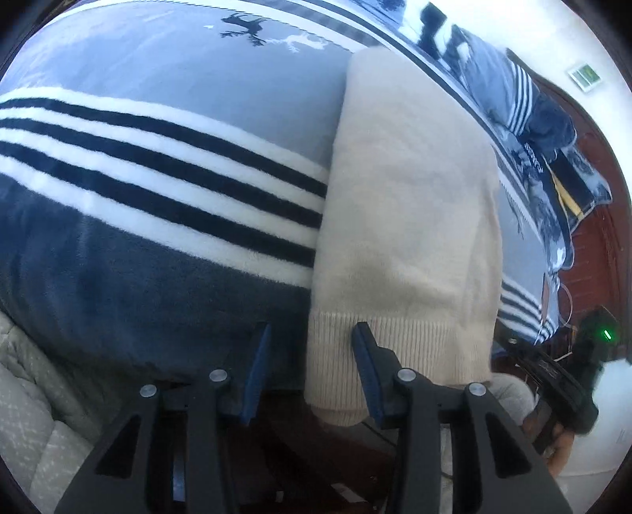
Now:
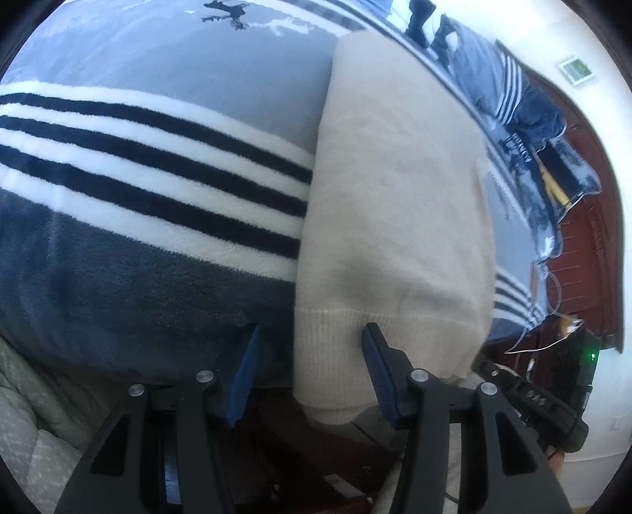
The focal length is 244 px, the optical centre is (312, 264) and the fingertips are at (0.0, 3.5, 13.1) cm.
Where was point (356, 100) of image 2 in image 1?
[369, 117]
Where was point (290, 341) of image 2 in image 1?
[304, 343]
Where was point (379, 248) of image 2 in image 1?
[387, 257]
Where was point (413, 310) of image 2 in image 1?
[417, 316]
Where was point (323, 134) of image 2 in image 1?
[338, 150]
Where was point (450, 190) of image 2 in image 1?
[458, 202]
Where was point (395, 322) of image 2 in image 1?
[399, 326]
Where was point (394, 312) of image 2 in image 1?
[399, 318]
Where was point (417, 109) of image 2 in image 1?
[428, 125]
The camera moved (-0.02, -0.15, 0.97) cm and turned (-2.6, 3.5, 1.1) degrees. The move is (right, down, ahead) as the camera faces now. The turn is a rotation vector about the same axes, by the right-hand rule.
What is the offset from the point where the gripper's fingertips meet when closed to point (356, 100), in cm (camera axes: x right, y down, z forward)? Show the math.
Same point in image 1: (369, 117)
Lens distortion: too large to triangulate
Depth by eye ≈ 14.2 cm
Right of the camera ≈ 3.1 cm
Down from the camera ≈ -11.6 cm
Offset = (right, down, depth) - fingertips = (3.1, -11.6, 14.2) - (0.0, 3.5, 13.1) = (3.1, -15.1, 1.1) cm
Between the fingers? no
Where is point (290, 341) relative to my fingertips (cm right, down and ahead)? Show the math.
Same point in image 1: (304, 343)
Lens distortion: too large to triangulate
Depth by eye ≈ 11.9 cm
Right of the camera = (x - centre x) × depth / focal length = (290 - 312) × 11.9 / 244 = -1.1 cm
Down from the camera = (y - centre y) × depth / focal length = (341 - 264) × 11.9 / 244 = 3.8 cm
Offset = (right, down, depth) - fingertips = (-1.1, 3.8, 11.9) - (0.0, 3.5, 13.1) = (-1.1, 0.3, -1.2) cm
Between the fingers? yes
